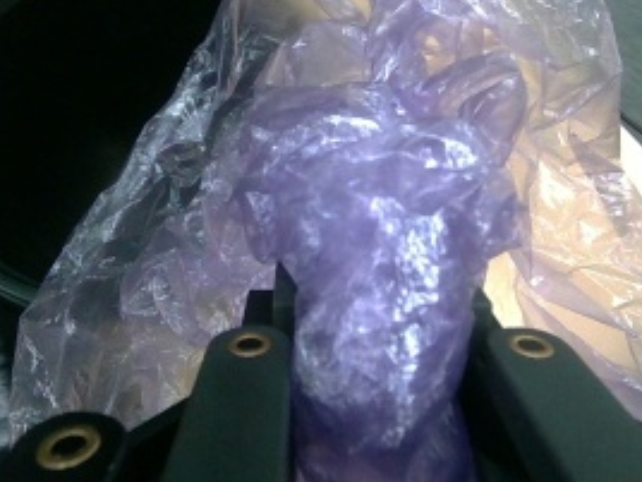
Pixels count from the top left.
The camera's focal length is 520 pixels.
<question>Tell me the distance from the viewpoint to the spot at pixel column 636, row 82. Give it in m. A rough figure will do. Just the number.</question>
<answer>1.34</answer>
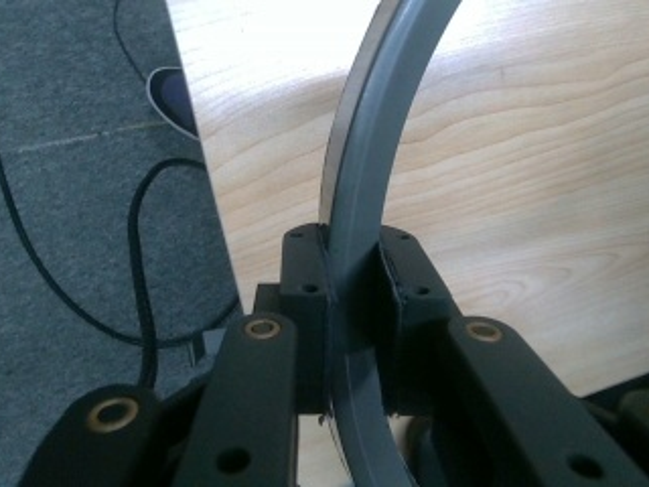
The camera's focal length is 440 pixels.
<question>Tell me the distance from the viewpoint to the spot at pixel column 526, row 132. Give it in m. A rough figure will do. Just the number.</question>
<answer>0.28</answer>
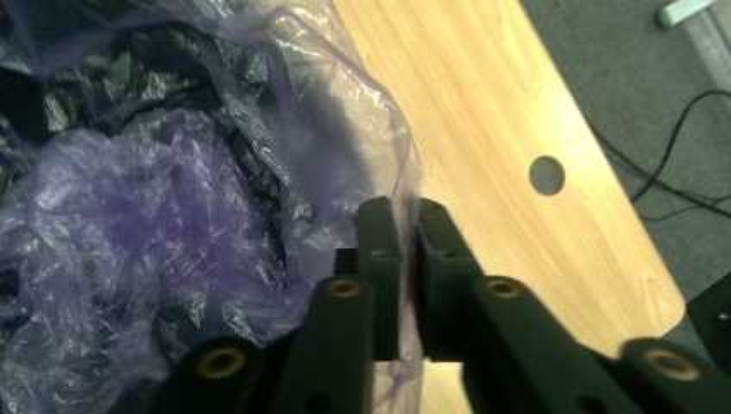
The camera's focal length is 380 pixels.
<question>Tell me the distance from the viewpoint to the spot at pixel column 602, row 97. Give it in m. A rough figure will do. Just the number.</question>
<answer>1.20</answer>
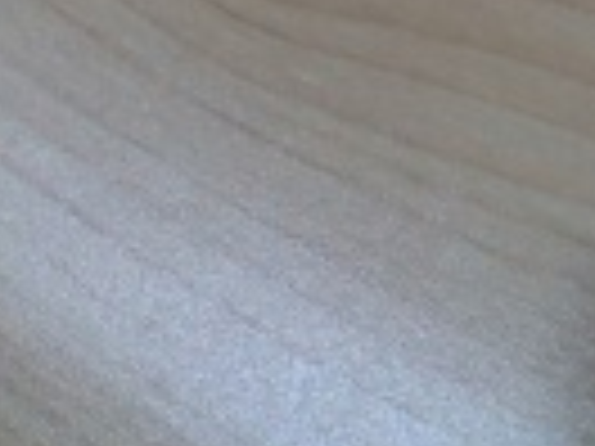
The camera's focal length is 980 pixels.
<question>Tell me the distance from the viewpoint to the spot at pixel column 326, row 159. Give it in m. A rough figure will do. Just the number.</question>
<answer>0.11</answer>
